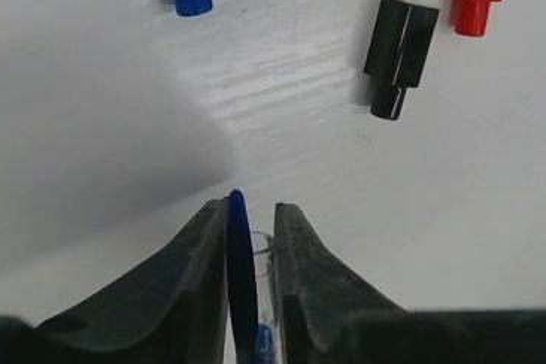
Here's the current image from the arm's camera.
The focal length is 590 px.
### Is the small blue pen cap at pixel (x=242, y=272) less than 2 in away from the gripper tips or not? Answer yes or no.
Yes.

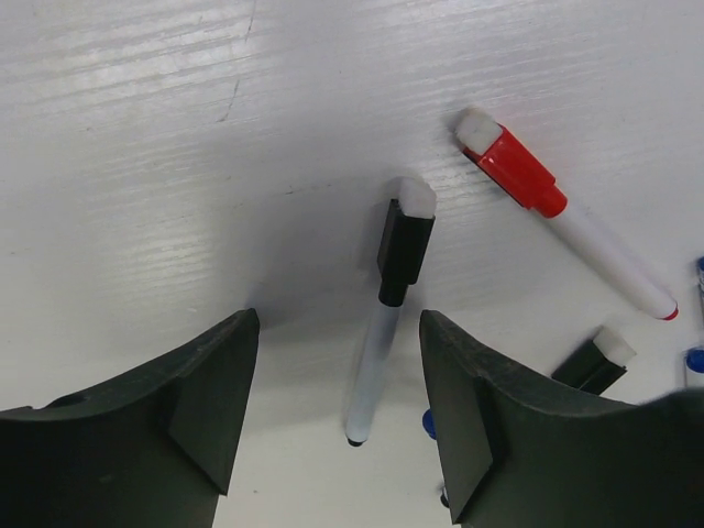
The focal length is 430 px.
### Is the black cap at pixel (x=405, y=244) less than 4 in away from the gripper tips or not? Answer yes or no.
Yes.

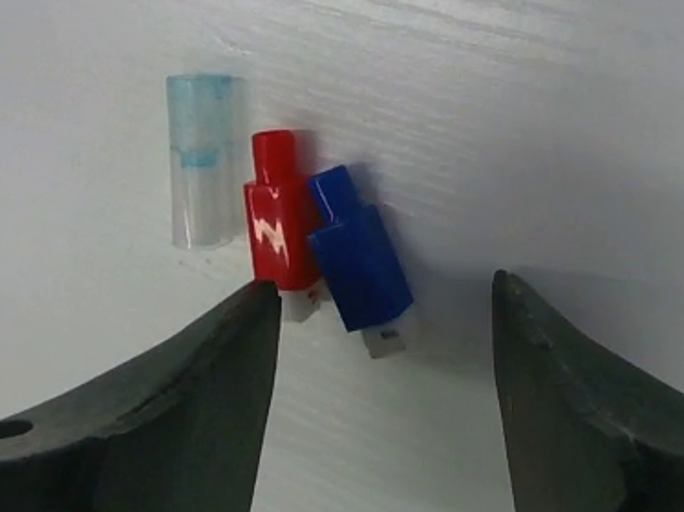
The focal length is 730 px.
### Is the blue cap at pixel (x=357, y=266) less than 0.7 in away from the gripper tips or not? Answer yes or no.
Yes.

